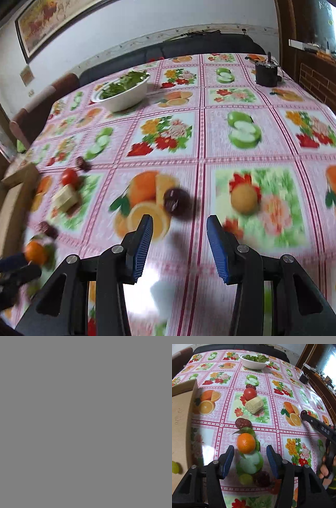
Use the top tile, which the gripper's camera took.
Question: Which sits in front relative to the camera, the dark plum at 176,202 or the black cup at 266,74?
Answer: The dark plum.

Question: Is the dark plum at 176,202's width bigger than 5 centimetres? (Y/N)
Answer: N.

